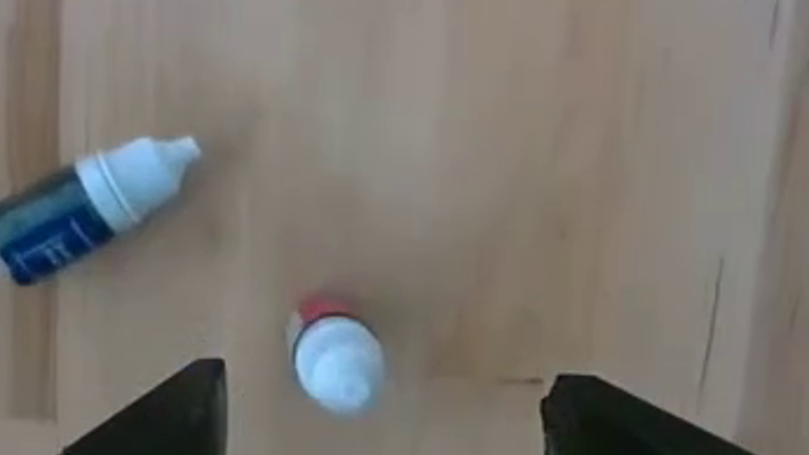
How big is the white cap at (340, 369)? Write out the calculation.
Actual size ≈ 2.0 cm
Edge pixels: (340, 317), (340, 413)
Size in the image = 413 − 317 = 96 px
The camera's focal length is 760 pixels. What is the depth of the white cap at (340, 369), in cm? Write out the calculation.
Depth = focal length × actual size / size in the image = 760 × 2.0 / 96 = 15.8 cm
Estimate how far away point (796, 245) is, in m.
0.199
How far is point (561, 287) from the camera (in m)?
0.192
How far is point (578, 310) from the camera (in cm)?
19.4
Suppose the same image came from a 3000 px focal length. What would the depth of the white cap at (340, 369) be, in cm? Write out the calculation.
Depth = focal length × actual size / size in the image = 3000 × 2.0 / 96 = 62.5 cm
